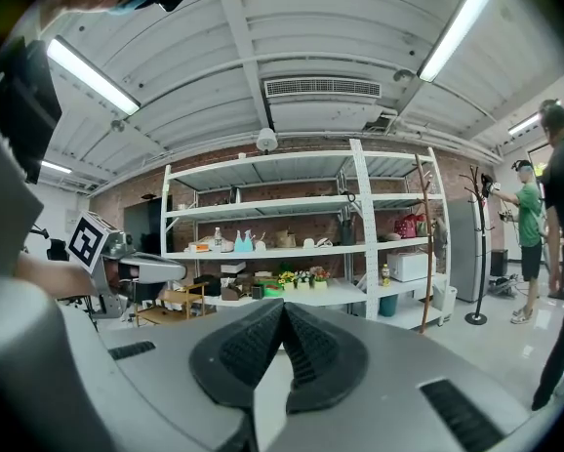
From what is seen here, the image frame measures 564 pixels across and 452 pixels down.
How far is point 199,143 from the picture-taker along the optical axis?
190.2cm

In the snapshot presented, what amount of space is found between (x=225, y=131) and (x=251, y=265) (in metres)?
2.087

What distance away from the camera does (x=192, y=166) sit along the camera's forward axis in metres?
2.042

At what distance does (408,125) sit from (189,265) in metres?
3.559

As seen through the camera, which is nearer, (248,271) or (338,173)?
(338,173)

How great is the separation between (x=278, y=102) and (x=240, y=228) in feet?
5.166

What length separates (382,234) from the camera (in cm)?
168.9

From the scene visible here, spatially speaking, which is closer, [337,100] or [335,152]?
[335,152]

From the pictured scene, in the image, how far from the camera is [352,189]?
1748 mm

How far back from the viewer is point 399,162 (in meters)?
1.269

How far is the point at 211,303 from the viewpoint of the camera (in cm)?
118.1

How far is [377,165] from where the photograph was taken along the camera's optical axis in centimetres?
139.2

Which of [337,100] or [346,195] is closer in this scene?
[346,195]

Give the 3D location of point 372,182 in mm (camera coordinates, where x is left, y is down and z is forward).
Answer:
(-1199, -593, 1737)

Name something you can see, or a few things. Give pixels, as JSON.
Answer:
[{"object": "shelf", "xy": [269, 212]}]

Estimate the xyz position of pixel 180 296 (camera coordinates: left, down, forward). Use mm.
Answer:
(901, 611, 1077)

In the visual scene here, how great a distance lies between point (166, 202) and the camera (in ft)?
4.409

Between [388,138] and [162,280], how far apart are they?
265.9 centimetres
